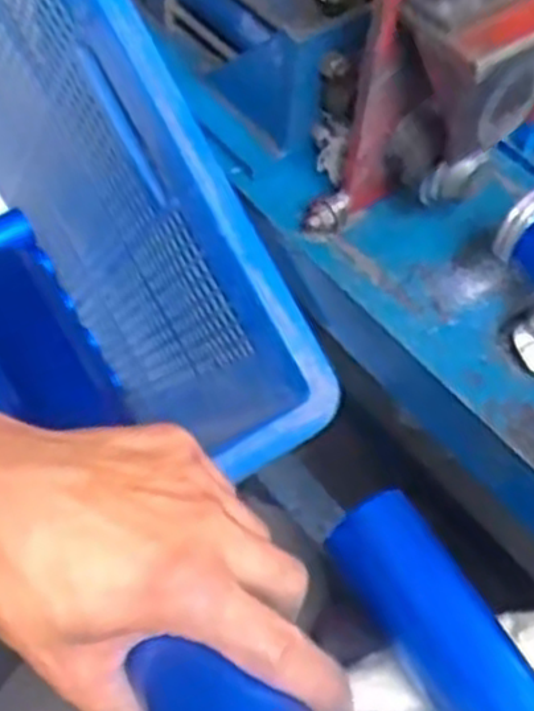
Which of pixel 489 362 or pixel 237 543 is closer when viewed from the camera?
pixel 237 543

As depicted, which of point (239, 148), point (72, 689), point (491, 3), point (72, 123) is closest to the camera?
point (72, 689)

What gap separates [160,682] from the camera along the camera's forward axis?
31.2cm

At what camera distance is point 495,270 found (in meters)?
0.663

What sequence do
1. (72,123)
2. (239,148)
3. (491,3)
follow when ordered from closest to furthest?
(491,3), (239,148), (72,123)

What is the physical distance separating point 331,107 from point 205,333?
0.236m

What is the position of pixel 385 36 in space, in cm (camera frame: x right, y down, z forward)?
(7.0, -18.9, 55.7)

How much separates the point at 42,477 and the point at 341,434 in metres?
0.786

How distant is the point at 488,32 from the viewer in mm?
530

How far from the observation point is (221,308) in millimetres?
759

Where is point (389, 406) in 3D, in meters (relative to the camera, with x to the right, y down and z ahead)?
(0.134, 0.058, 1.015)

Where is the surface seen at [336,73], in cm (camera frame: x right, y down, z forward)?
(4.8, -19.7, 65.6)

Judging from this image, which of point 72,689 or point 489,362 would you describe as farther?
point 489,362

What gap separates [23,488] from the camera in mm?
291

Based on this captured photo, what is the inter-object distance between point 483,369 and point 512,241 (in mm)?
84

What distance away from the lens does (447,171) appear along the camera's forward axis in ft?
2.010

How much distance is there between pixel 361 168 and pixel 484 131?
9.9cm

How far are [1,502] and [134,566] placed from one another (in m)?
0.047

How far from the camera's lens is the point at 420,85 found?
608 mm

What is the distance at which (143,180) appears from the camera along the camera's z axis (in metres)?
0.797

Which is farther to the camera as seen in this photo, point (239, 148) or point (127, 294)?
point (127, 294)

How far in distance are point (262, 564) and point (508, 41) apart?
0.354m

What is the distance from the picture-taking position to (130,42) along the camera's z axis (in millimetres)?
679
